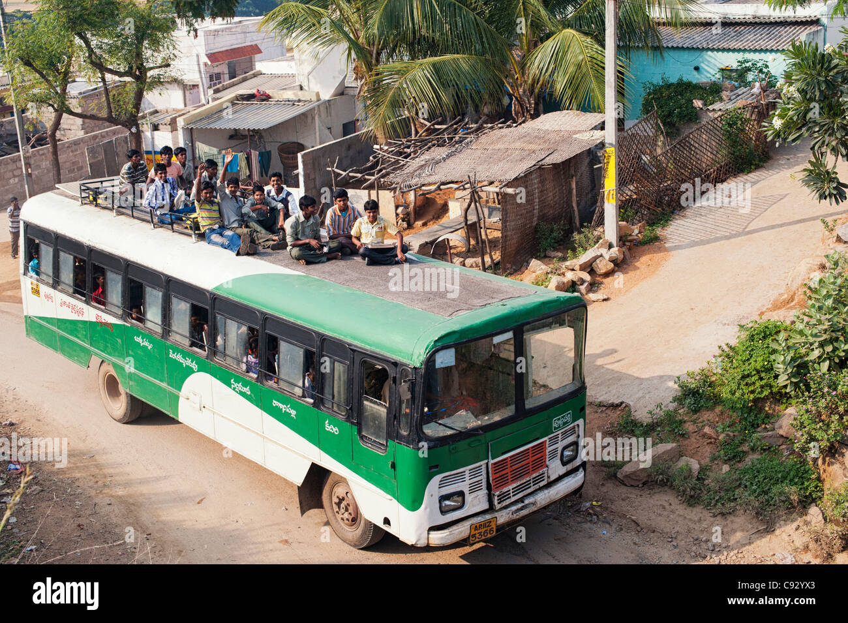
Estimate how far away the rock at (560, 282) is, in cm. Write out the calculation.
Edges: (549, 282), (572, 285)
True span ≈ 36.5 cm
Span in the image = √((572 - 549)² + (285 - 282)²) = 23 px
Focal length ≈ 820 px
Depth = focal length · true span / span in the image = 820 · 36.5 / 23 = 1301.3 cm
